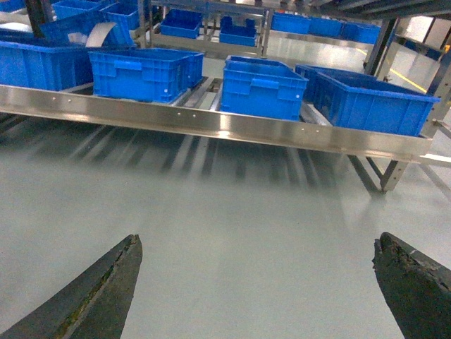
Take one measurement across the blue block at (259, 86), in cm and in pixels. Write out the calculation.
Actual size ≈ 30.2 cm
Endpoints: (223, 82), (303, 93)
Apparent size = √((303 − 223)² + (93 − 82)²) = 81 px
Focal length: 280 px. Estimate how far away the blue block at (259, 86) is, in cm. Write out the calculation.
Depth = focal length × actual size / apparent size = 280 × 30.2 / 81 = 104.4 cm
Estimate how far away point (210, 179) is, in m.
1.31
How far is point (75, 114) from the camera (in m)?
1.07
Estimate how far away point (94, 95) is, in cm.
104.8
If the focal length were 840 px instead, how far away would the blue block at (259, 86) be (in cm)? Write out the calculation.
Depth = focal length × actual size / apparent size = 840 × 30.2 / 81 = 313.2 cm
